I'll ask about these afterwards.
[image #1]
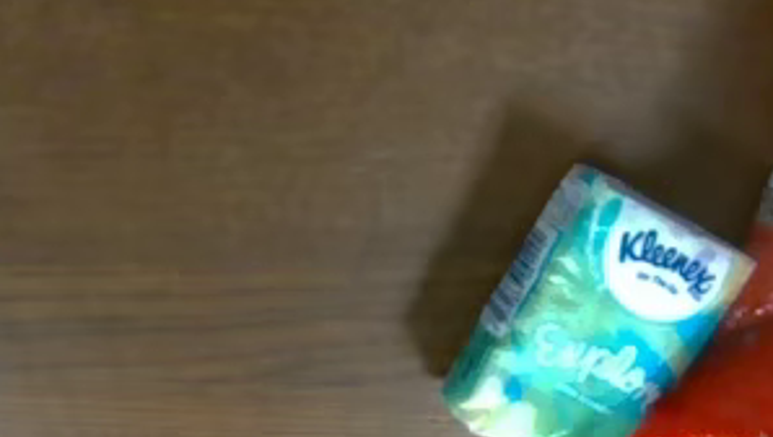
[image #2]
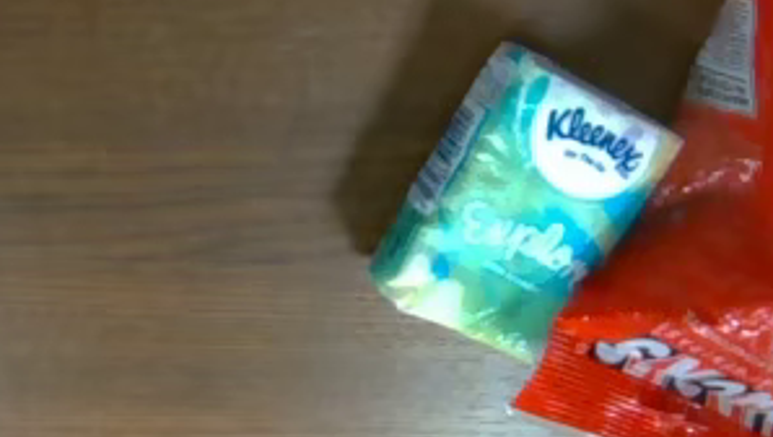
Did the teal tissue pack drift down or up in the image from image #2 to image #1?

down

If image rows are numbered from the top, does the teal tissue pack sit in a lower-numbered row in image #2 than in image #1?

yes

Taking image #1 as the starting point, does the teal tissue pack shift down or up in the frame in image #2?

up

